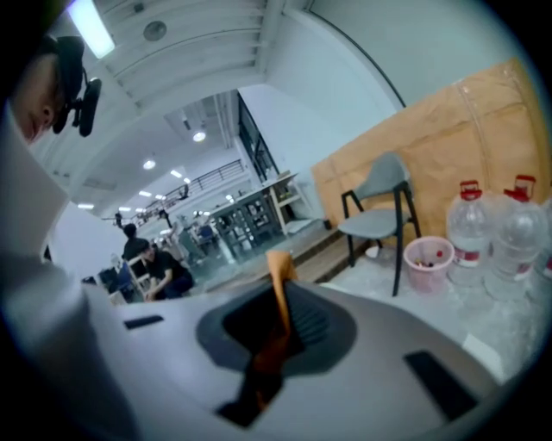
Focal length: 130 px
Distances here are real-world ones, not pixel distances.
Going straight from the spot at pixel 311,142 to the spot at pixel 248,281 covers 1.72 m.
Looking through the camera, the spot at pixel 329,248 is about 1.30 m away.
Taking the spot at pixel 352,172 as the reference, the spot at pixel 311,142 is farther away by 0.38 m.
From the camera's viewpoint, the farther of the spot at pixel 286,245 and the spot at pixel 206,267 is the spot at pixel 206,267.
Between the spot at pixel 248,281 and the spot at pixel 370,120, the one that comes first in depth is the spot at pixel 370,120.
